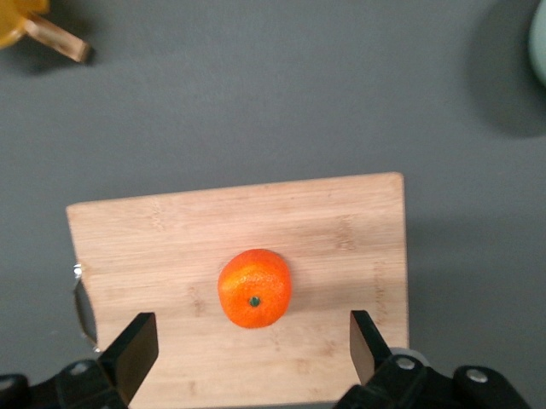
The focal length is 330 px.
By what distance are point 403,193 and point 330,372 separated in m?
0.202

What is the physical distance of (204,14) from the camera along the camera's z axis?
30.3 cm

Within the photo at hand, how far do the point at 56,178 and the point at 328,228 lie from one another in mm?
279

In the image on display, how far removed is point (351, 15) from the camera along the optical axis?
29.9 cm

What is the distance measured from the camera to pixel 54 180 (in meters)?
0.336

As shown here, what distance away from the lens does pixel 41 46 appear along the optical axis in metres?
0.313

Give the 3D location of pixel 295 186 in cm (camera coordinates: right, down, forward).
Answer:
(1.9, -2.1, 31.6)

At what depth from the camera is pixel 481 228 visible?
0.328 metres

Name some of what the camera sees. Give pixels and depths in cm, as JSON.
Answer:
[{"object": "orange", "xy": [254, 288], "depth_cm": 27.9}, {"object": "board", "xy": [341, 230], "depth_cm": 32.0}]

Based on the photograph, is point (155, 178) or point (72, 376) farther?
point (155, 178)

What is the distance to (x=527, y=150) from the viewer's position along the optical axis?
0.313 metres

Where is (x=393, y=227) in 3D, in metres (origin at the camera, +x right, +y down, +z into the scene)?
(0.114, 0.018, 0.318)

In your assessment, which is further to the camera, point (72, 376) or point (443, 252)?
point (443, 252)

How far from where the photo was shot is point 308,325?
1.117 ft

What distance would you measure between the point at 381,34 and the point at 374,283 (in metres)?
0.236

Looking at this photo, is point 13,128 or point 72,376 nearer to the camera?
point 72,376

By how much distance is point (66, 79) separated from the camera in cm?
31.7

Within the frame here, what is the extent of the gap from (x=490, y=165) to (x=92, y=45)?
15.66 inches
